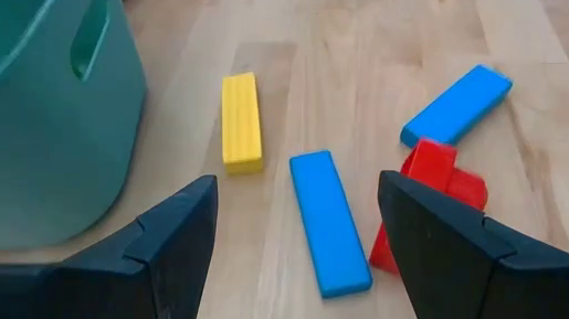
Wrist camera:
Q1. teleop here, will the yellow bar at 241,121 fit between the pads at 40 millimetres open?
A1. Yep

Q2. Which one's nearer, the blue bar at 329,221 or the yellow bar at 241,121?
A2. The blue bar

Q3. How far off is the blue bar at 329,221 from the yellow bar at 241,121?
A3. 84 millimetres

